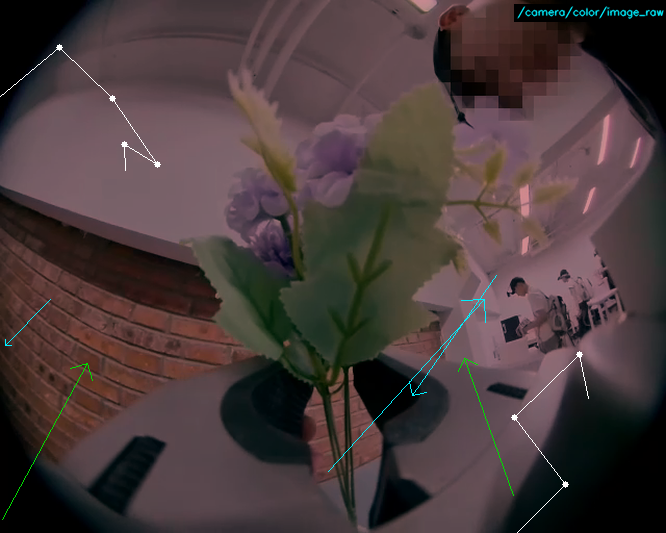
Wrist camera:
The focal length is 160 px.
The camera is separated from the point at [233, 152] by 49 cm.
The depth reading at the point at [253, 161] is 53 cm.
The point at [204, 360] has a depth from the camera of 31 cm.
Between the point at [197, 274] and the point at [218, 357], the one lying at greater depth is the point at [197, 274].
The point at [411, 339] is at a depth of 78 cm.
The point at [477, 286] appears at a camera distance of 110 cm.
